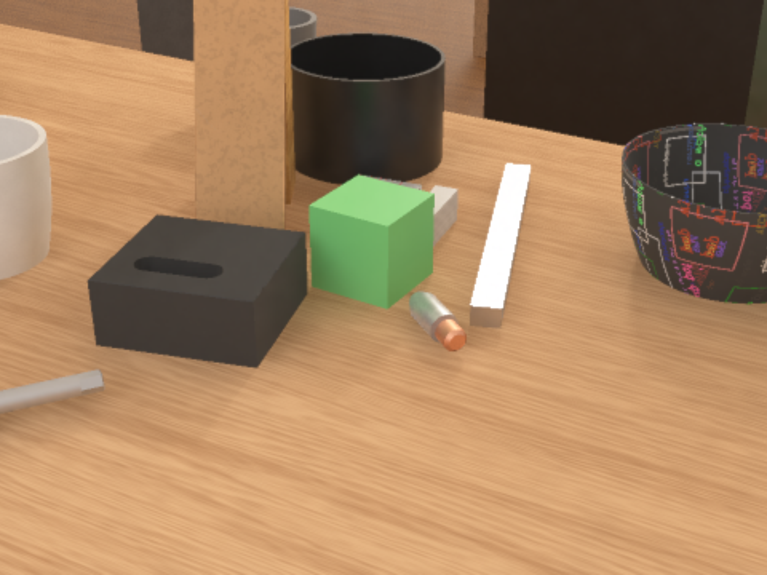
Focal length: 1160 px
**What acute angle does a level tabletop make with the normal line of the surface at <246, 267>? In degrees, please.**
90

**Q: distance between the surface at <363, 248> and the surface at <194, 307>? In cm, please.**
9.5

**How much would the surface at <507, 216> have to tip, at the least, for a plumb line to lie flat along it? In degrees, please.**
90

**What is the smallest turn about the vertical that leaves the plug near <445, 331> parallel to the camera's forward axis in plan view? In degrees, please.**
23

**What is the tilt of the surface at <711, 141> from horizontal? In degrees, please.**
83

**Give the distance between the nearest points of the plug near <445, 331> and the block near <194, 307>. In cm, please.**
5.7

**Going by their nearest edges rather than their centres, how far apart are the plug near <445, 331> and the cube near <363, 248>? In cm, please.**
1.2

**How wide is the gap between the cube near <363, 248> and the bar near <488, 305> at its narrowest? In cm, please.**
2.7

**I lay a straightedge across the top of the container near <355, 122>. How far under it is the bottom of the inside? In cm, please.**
6.2

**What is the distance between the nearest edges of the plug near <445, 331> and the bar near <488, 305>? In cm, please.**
1.1

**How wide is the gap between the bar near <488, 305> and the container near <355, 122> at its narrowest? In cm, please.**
4.8

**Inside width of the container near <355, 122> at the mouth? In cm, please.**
10.0

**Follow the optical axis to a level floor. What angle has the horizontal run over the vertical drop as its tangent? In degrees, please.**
62

